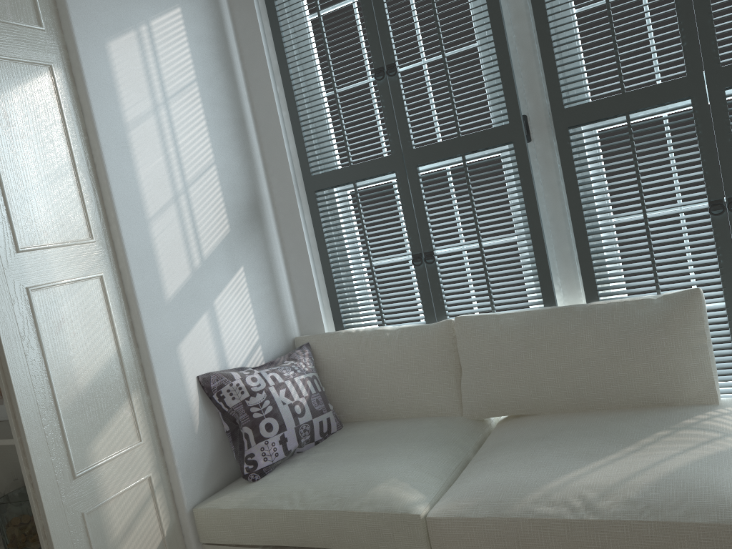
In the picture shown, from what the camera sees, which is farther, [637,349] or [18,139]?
[637,349]

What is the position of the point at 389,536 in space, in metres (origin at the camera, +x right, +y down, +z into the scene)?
(0.06, 0.67, 1.63)

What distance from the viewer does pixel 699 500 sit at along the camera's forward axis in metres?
1.34

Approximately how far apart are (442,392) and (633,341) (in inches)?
25.6

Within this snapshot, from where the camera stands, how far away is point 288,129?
2.52m

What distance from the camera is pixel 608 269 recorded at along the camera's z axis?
78.9 inches

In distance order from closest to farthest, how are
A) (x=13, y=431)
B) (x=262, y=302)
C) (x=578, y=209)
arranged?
(x=13, y=431) → (x=578, y=209) → (x=262, y=302)

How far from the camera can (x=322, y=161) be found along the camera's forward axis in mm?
2496

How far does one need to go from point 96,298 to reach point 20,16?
2.60 ft

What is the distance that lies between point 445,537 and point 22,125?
5.00 ft

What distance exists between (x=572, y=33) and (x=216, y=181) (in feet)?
4.24

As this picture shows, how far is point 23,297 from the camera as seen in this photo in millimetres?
1616

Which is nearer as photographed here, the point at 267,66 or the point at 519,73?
the point at 519,73

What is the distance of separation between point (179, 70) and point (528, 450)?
168 cm

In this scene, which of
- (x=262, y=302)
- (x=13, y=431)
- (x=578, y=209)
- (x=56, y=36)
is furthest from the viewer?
(x=262, y=302)

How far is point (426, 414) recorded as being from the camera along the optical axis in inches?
87.1

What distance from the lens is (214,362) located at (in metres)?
2.14

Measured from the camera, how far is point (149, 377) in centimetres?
191

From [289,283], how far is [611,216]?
1.25 m

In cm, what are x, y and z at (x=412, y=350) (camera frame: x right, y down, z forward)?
(17, 27, 225)

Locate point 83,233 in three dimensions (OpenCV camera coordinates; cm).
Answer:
(-80, -12, 180)

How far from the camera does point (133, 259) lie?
1897 millimetres

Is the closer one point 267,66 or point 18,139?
point 18,139
